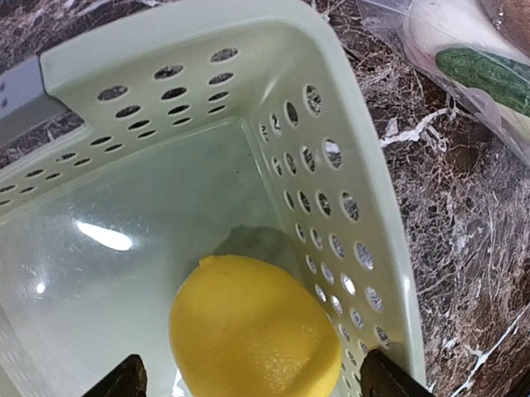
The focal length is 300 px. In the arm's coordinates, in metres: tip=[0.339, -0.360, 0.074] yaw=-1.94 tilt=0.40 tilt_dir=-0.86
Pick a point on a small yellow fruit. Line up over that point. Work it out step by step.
Small yellow fruit: at (256, 346)
Where the gripper would land: (255, 370)
Gap right in the image ≈ 0.001 m
Gap up in the image ≈ 0.009 m
Image right, in the arm's axes = (cos(yaw), sin(yaw)) = (cos(-1.94), sin(-1.94)) = (-0.361, -0.933)
Image up, in the arm's axes = (-sin(yaw), cos(yaw)) = (0.933, -0.361)
Move = gap right × image right + gap up × image up = 0.001 × (-0.361, -0.933) + 0.009 × (0.933, -0.361) = (0.008, -0.004) m
New position = tip + move = (0.339, -0.360) + (0.008, -0.004) = (0.347, -0.364) m
Distance to move = √(0.008² + (-0.004)²) = 0.009 m
Lined up to begin with (within 0.02 m)? 0.009 < 0.02, so yes
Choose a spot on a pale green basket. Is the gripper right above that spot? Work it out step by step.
Pale green basket: at (234, 139)
Where the gripper would land: (255, 370)
Gap right in the image ≈ 0.003 m
Gap up in the image ≈ 0.084 m
Image right, in the arm's axes = (cos(yaw), sin(yaw)) = (cos(-1.94), sin(-1.94)) = (-0.361, -0.933)
Image up, in the arm's axes = (-sin(yaw), cos(yaw)) = (0.933, -0.361)
Move = gap right × image right + gap up × image up = 0.003 × (-0.361, -0.933) + 0.084 × (0.933, -0.361) = (0.077, -0.033) m
New position = tip + move = (0.339, -0.360) + (0.077, -0.033) = (0.416, -0.393) m
Distance to move = √(0.077² + (-0.033)²) = 0.084 m
Lined up (within 0.02 m)? 0.084 ≥ 0.02, so no
